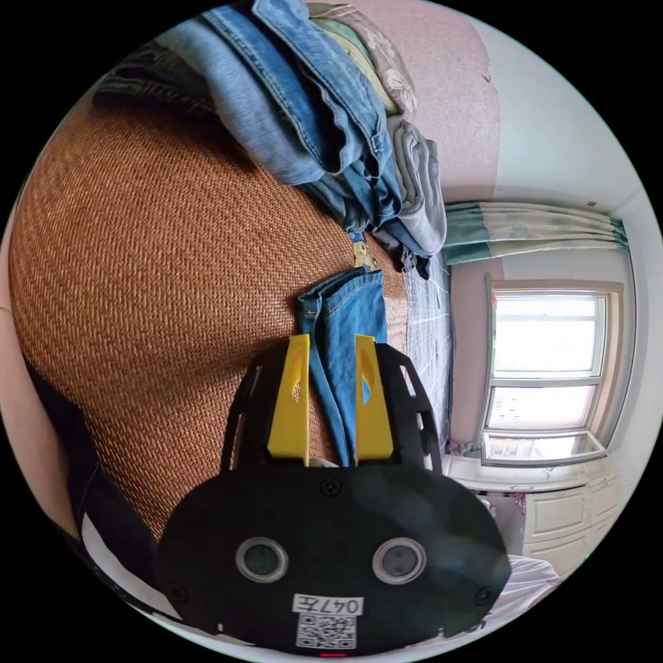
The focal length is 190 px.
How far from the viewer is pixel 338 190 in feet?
1.270

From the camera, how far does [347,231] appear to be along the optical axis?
54.7 cm

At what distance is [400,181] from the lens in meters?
0.510

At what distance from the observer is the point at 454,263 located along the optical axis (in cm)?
314.2

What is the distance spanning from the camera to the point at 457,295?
3412 millimetres

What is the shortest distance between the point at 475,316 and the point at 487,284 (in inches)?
27.13

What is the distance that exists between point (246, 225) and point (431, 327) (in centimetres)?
185.4

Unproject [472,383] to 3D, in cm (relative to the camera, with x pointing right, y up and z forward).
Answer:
(290.0, -97.2, 338.1)

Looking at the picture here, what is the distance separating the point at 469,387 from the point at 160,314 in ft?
15.085

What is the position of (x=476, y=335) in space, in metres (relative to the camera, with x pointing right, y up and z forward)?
(2.872, 0.037, 3.283)

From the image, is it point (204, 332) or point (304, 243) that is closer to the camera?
point (204, 332)

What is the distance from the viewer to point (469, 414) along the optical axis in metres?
3.434

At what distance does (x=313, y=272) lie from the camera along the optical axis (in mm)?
429

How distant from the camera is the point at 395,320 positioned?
34.50 inches

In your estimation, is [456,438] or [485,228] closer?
[485,228]

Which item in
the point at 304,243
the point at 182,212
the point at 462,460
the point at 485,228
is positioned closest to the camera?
the point at 182,212

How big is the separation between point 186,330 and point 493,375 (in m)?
4.794

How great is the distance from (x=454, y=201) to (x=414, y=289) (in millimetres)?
3347

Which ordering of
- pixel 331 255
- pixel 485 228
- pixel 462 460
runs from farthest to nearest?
pixel 462 460
pixel 485 228
pixel 331 255

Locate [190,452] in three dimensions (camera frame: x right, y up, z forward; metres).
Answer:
(-0.214, -0.172, 0.212)

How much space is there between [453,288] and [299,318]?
4.068 m

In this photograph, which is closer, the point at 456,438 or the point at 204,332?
the point at 204,332

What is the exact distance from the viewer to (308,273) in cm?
41.4
